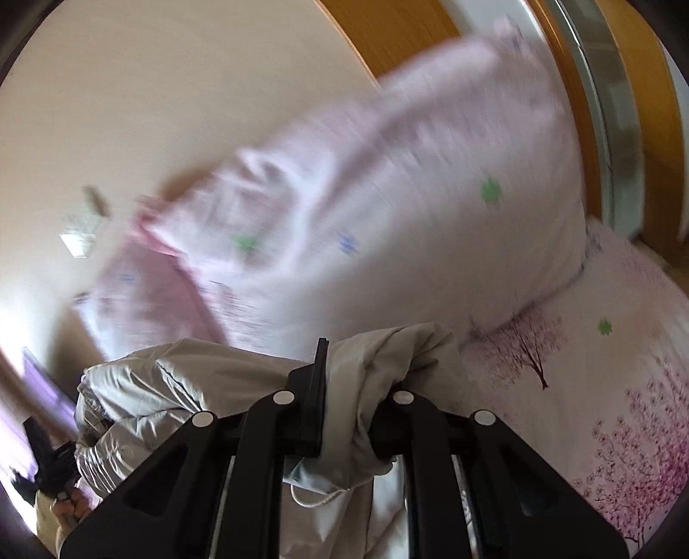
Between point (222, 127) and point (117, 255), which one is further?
point (117, 255)

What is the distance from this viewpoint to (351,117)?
0.624 ft

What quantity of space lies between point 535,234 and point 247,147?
36.9 cm

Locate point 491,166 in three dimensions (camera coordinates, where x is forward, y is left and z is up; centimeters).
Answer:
(18.1, -12.3, 9.6)

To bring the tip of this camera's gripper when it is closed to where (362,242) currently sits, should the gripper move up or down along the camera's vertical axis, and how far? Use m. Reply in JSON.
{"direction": "up", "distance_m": 0.070}

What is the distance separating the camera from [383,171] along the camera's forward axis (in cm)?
19.8

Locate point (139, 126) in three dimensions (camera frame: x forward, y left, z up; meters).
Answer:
(0.280, 0.333, 0.253)

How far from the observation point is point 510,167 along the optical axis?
0.18 metres

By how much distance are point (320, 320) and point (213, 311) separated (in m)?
0.22

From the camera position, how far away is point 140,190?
34.0cm

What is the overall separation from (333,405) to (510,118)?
25.3 centimetres

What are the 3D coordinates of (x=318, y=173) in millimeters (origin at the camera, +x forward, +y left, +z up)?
(209, 21, 91)

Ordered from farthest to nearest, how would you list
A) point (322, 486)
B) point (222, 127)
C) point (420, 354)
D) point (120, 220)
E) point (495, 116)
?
point (120, 220) > point (222, 127) > point (495, 116) > point (420, 354) > point (322, 486)

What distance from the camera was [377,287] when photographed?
244mm

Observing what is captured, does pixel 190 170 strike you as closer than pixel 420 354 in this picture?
No

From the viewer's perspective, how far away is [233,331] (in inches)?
14.04

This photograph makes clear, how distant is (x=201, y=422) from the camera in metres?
0.06

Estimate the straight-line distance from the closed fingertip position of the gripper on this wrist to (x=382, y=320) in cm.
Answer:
13.5

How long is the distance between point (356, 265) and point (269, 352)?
18.0 centimetres

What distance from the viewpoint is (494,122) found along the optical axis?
0.17 metres

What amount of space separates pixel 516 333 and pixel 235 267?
0.35 metres

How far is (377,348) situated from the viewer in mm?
95

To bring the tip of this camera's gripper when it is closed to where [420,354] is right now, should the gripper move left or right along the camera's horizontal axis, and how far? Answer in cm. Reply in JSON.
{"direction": "right", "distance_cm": 3.2}

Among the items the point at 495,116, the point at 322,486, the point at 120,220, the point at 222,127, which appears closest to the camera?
the point at 322,486

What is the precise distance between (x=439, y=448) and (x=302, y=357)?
0.28 metres

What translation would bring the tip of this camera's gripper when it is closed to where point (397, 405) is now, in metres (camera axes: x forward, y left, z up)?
(-0.053, -0.016, -0.002)

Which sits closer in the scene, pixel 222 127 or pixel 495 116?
pixel 495 116
